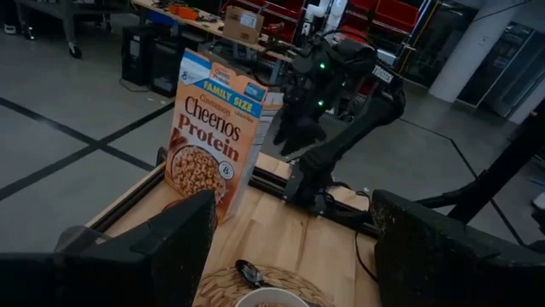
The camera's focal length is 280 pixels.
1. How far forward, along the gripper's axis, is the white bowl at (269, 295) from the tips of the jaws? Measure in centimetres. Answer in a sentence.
The white bowl at (269, 295) lies ahead of the gripper tips, along the gripper axis, by 25.5 cm.
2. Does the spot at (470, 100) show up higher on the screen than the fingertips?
Yes.
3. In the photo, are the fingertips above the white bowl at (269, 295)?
Yes.
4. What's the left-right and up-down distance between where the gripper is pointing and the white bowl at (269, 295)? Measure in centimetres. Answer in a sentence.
The lateral and vertical move bringing the gripper in line with the white bowl at (269, 295) is 1.9 cm to the left and 31.9 cm down.
